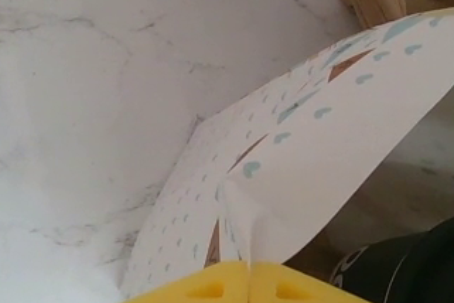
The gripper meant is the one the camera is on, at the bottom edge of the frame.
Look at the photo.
- vertical distance from gripper axis to the paper bag at (283, 152) (tool frame)?
- up by 2 millimetres
- After going 20 millimetres forward, am I still short of the paper bag at (283, 152)?
- yes
- Give me the side offset to the paper bag at (283, 152), measured from the fingertips.
- right by 7 millimetres
